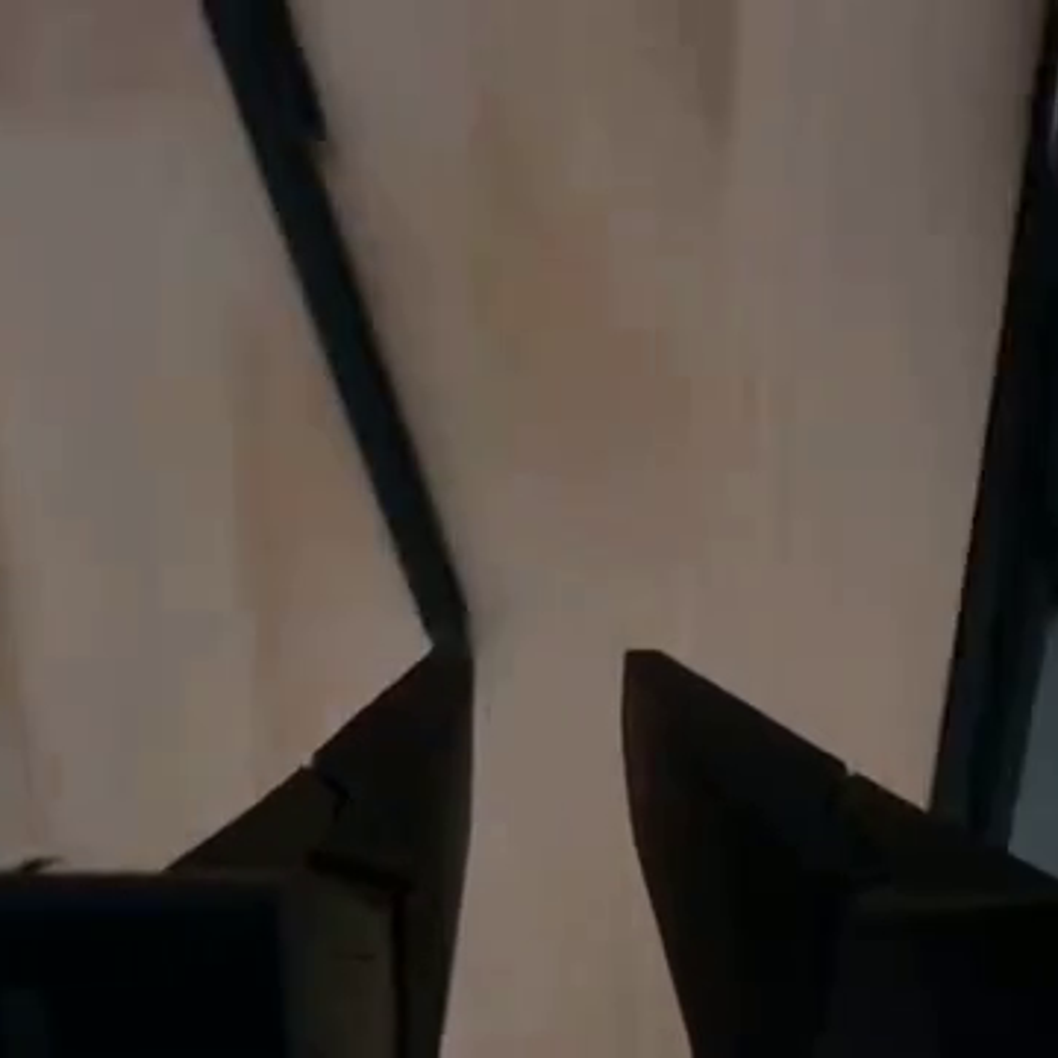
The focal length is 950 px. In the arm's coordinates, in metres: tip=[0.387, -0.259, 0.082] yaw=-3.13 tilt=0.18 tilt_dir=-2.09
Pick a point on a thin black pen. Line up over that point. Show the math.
Thin black pen: pixel (336, 324)
Going straight down, the gripper lands at: (487, 551)
Error right in the image ≈ -0.028 m
Error up in the image ≈ 0.044 m
Image right, in the arm's axes = (cos(yaw), sin(yaw)) = (cos(-3.13), sin(-3.13)) = (-1.000, -0.012)
Image up, in the arm's axes = (-sin(yaw), cos(yaw)) = (0.012, -1.000)
Move = error right × image right + error up × image up = -0.028 × (-1.000, -0.012) + 0.044 × (0.012, -1.000) = (0.029, -0.044) m
Target = tip + move = (0.387, -0.259) + (0.029, -0.044) = (0.416, -0.303) m
Distance to move = √(0.029² + (-0.044)²) = 0.053 m
Lined up before the move (within 0.02 m)? 0.053 ≥ 0.02, so no
